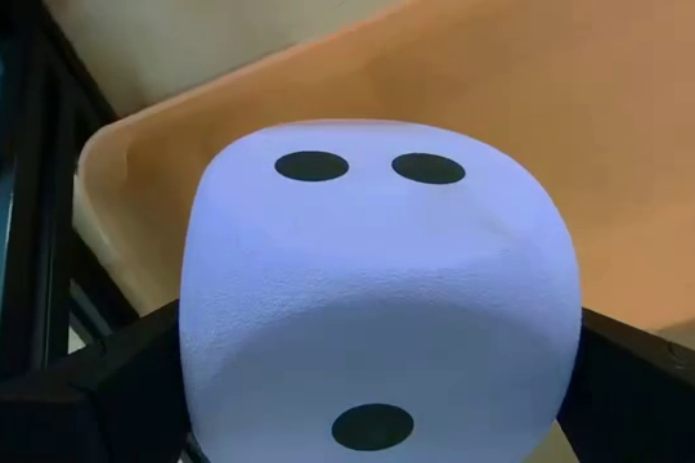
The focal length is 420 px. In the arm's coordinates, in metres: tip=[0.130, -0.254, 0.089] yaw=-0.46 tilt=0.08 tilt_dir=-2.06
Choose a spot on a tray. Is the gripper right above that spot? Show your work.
Tray: pixel (633, 153)
Spot straight below the gripper: (366, 307)
Offset right in the image ≈ 0.116 m
Offset up in the image ≈ 0.022 m
Image right, in the arm's axes = (cos(yaw), sin(yaw)) = (cos(-0.46), sin(-0.46)) = (0.896, -0.444)
Image up, in the arm's axes = (-sin(yaw), cos(yaw)) = (0.444, 0.896)
Move = offset right * image right + offset up * image up = 0.116 * (0.896, -0.444) + 0.022 * (0.444, 0.896) = (0.114, -0.032) m
New position = tip + move = (0.130, -0.254) + (0.114, -0.032) = (0.244, -0.286) m
Length of the move = sqrt(0.114^2 + (-0.032)^2) = 0.118 m
Lined up (within 0.02 m)? 0.118 >= 0.02, so no
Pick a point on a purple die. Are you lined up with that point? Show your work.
Purple die: pixel (382, 296)
Spot straight below the gripper: (366, 307)
Offset right in the image ≈ -0.001 m
Offset up in the image ≈ 0.024 m
Image right, in the arm's axes = (cos(yaw), sin(yaw)) = (cos(-0.46), sin(-0.46)) = (0.896, -0.444)
Image up, in the arm's axes = (-sin(yaw), cos(yaw)) = (0.444, 0.896)
Move = offset right * image right + offset up * image up = -0.001 * (0.896, -0.444) + 0.024 * (0.444, 0.896) = (0.010, 0.022) m
New position = tip + move = (0.130, -0.254) + (0.010, 0.022) = (0.140, -0.232) m
Length of the move = sqrt(0.010^2 + 0.022^2) = 0.024 m
Lined up (within 0.02 m)? 0.024 >= 0.02, so no
